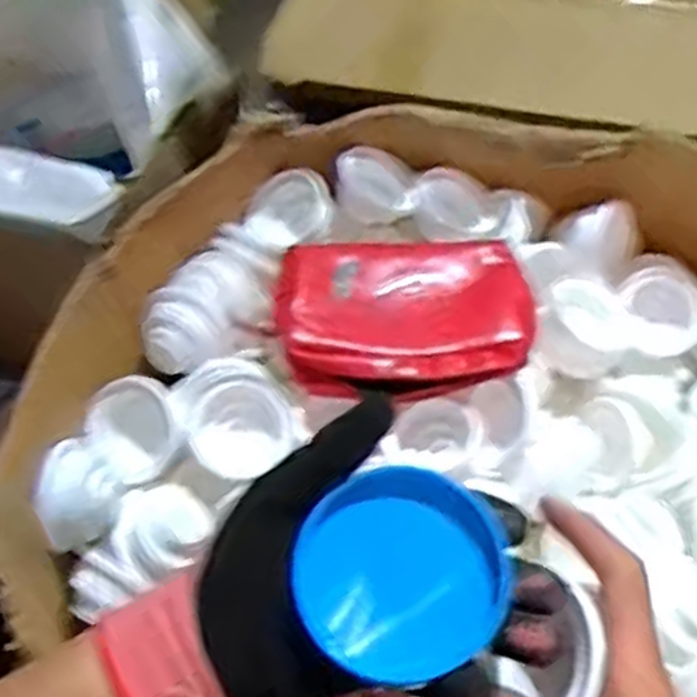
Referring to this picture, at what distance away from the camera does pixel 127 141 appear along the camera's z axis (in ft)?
3.640

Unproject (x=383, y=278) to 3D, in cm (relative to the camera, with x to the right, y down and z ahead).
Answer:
(2.6, -5.3, 69.7)

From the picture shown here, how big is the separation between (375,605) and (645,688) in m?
0.100

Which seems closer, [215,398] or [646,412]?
[215,398]

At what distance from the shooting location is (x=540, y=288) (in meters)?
0.759

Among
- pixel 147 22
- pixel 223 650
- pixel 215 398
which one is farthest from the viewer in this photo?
pixel 147 22

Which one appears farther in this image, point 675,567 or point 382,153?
point 382,153

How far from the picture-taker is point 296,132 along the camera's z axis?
737mm

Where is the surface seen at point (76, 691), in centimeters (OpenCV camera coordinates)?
(-10.5, 13.2, 35.8)

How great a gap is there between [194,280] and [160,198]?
2.64 inches

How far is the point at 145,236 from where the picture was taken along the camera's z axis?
27.35 inches

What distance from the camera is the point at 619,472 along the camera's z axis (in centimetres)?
73.6

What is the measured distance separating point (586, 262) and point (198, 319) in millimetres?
332

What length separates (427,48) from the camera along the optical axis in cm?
95.0

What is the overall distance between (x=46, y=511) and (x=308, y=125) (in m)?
0.352

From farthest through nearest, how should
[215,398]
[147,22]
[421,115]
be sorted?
1. [147,22]
2. [421,115]
3. [215,398]

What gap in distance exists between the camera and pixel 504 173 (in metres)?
0.786

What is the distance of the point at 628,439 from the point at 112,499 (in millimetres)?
400

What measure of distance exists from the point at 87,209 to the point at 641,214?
1.527ft

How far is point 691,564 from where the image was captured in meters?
0.702

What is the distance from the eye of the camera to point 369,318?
0.679 meters

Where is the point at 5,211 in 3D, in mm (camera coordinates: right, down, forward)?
(-281, -112, 763)
